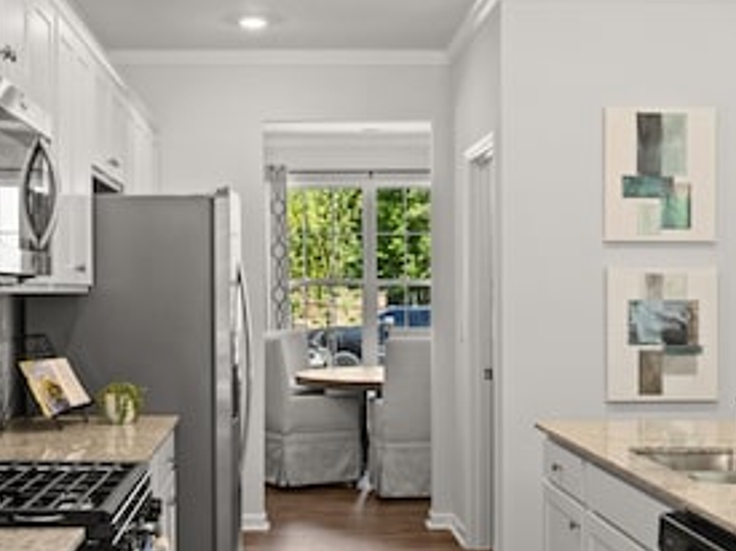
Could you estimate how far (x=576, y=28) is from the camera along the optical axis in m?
5.33

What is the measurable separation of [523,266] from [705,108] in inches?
42.5

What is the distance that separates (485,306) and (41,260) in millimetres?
3437

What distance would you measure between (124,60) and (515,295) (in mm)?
2828

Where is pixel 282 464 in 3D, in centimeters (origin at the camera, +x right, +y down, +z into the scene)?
(-60, 133, 831)

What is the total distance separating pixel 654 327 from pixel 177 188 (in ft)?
9.47

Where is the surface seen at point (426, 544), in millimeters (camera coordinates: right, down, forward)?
(320, 1475, 6507)

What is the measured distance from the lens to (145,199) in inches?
185

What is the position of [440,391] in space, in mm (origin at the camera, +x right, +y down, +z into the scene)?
(413, 672, 6867)

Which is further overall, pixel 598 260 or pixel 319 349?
pixel 319 349

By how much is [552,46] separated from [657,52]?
0.47 meters

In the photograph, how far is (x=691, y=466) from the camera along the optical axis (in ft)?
11.9

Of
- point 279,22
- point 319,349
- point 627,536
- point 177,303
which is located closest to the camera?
point 627,536

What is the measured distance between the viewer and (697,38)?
5386 mm

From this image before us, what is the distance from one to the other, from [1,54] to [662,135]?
3313 millimetres

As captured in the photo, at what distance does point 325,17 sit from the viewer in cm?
589

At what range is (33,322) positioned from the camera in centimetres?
468

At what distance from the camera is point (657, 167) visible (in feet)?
17.5

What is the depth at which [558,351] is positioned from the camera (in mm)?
5295

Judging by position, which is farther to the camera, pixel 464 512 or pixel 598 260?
pixel 464 512

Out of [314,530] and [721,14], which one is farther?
[314,530]

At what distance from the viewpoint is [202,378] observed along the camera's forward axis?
465 centimetres

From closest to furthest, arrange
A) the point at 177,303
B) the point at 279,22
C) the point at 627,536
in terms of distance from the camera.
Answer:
the point at 627,536, the point at 177,303, the point at 279,22
